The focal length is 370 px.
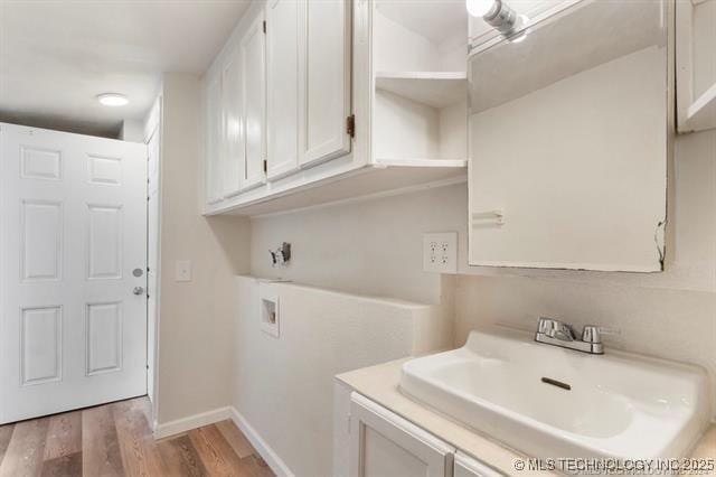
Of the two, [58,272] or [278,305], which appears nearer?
[278,305]

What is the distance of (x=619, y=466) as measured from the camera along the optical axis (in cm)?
50

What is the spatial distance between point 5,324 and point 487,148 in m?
3.12

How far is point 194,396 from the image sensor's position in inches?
91.8

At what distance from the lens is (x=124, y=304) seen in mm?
2773

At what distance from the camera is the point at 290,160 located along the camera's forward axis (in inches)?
53.1

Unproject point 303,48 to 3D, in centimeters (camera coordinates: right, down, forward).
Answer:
(-19, -65, 126)

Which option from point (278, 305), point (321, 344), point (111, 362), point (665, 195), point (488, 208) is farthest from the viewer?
point (111, 362)

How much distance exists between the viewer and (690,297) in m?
0.74

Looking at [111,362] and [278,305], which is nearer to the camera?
[278,305]

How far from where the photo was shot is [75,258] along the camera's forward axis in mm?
2611

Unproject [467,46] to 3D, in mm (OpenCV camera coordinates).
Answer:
(315, -553, 1064)

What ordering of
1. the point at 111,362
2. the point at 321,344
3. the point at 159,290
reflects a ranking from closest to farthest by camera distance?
the point at 321,344 → the point at 159,290 → the point at 111,362

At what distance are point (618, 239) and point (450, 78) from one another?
58cm

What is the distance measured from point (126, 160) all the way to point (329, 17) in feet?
7.74

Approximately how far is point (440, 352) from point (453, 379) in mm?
177

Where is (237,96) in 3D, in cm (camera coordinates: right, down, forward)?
(-60, -70, 183)

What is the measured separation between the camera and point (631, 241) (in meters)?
0.74

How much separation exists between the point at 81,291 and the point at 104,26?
5.93 feet

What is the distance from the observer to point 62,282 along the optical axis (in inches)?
101

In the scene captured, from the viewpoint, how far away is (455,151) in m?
1.12

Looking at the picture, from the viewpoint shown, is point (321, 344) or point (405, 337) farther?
point (321, 344)

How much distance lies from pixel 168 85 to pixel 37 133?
3.56 ft
